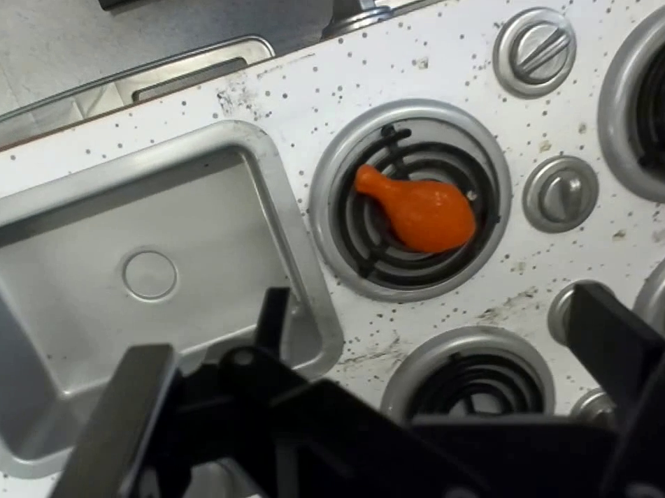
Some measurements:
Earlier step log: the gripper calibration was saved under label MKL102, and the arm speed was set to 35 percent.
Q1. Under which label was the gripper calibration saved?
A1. Label MKL102.

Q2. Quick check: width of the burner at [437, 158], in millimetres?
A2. The burner at [437, 158]: about 129 mm.

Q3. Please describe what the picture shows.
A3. The picture shows a toy kitchen surface viewed from above, with a metal sink, coil burners, control knobs and an orange toy drumstick, while dark gripper parts appear along the lower edge.

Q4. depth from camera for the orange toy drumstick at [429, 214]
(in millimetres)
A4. 305 mm, roughly.

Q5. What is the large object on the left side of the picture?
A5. It is a rectangular metal sink basin.

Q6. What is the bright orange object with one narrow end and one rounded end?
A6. It is a toy chicken drumstick.

